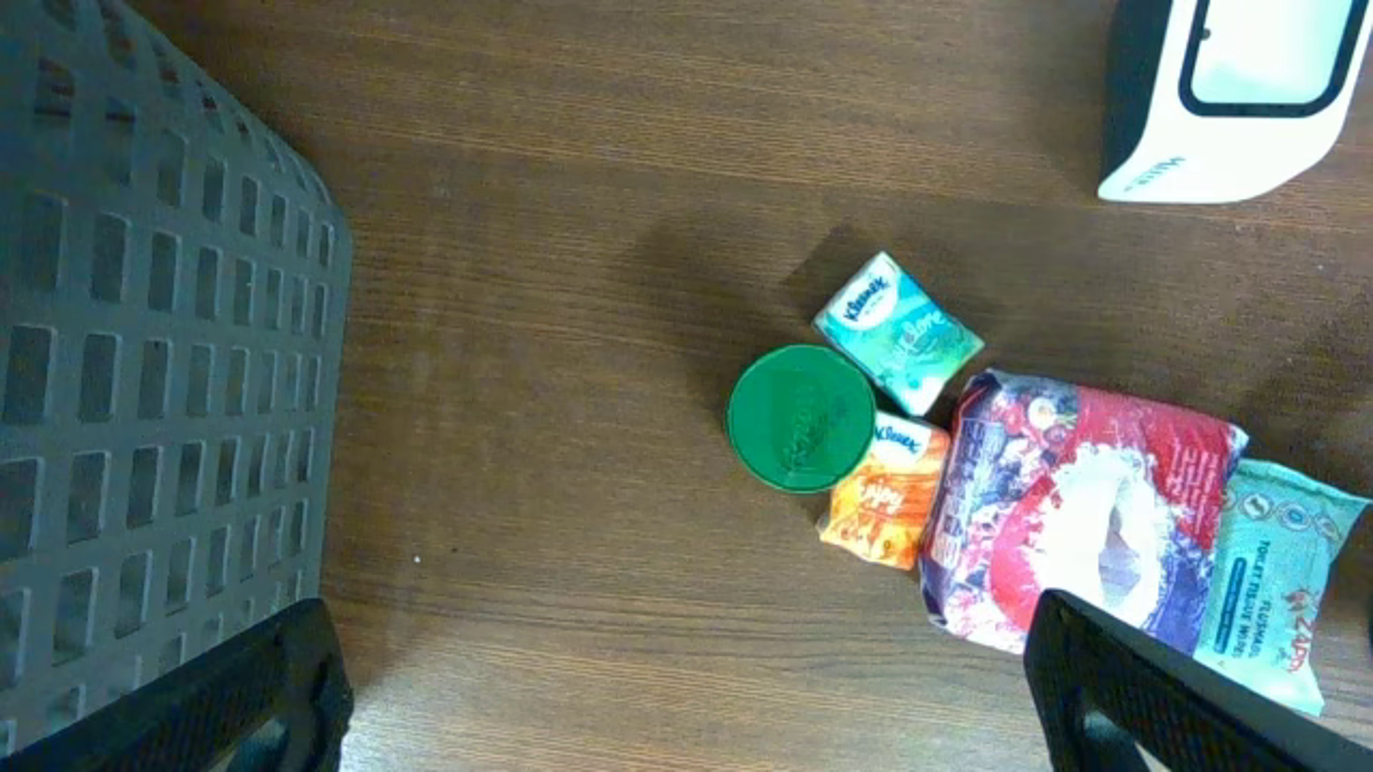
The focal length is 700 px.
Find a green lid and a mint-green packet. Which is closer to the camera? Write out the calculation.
Green lid: pixel (803, 410), depth ≈ 31.0 cm
Mint-green packet: pixel (884, 322), depth ≈ 36.1 cm
Depths: 31.0 < 36.1
Answer: green lid
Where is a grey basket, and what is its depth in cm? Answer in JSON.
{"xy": [179, 243], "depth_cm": 24.2}
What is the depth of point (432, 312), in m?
0.401
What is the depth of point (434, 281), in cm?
40.1
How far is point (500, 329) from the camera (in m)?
0.400
